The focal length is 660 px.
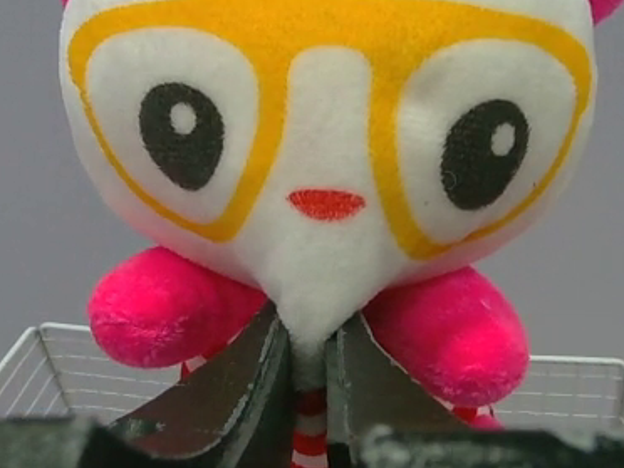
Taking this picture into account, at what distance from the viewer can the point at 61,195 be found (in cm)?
49.1

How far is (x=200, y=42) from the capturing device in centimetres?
10.6

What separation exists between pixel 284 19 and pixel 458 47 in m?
0.03

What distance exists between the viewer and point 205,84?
0.11 meters

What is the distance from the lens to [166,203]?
0.12m

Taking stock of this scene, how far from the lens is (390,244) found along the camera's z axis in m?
0.12

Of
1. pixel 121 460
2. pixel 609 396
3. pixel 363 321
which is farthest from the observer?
pixel 609 396

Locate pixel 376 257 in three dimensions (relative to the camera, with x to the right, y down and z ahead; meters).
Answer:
(0.012, 0.004, 0.117)

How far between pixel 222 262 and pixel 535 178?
0.06 meters

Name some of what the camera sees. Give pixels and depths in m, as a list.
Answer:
- white-headed toy (326, 71): 0.105 m

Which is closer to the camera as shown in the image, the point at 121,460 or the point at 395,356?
the point at 121,460

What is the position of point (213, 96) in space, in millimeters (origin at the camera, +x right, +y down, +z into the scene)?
(-16, -23, 109)

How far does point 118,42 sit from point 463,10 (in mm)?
56

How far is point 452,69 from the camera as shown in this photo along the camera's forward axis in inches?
4.17

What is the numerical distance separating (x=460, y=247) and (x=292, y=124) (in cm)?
4.2

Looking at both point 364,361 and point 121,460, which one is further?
point 364,361

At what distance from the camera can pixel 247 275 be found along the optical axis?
124 millimetres

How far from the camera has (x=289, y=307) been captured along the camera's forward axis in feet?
0.39
